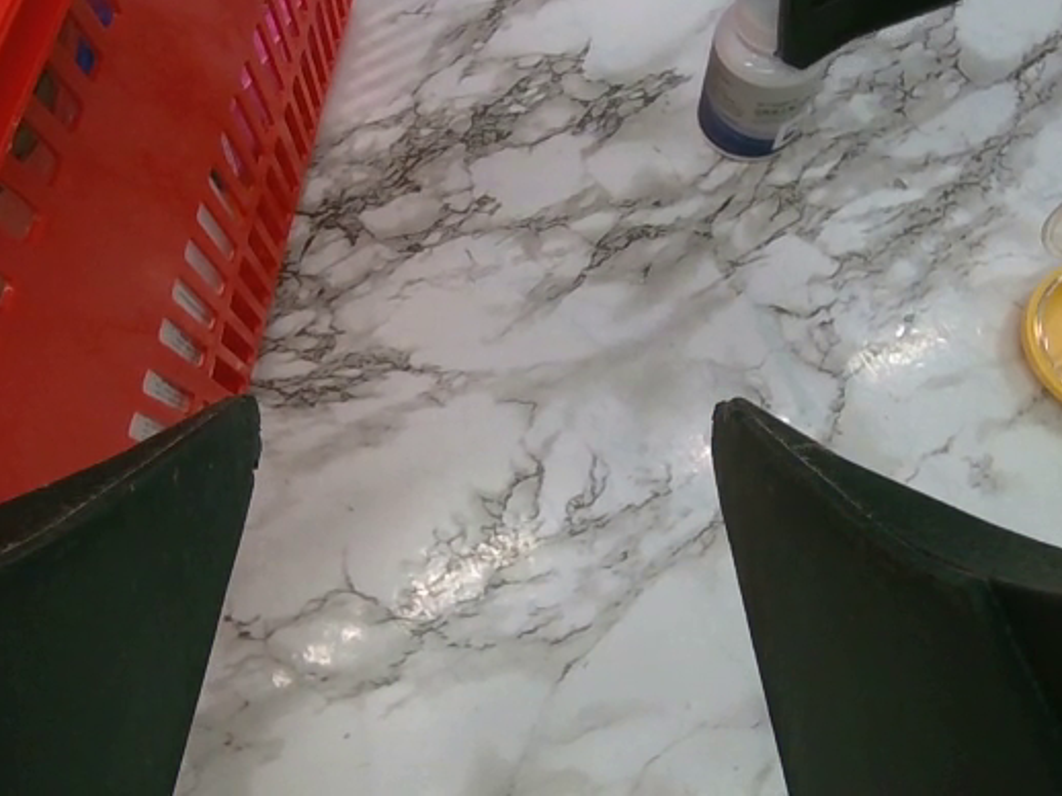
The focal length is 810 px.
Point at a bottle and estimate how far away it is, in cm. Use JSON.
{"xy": [755, 97], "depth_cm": 35.2}
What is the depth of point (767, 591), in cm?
11.6
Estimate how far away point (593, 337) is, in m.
0.372
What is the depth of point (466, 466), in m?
0.354
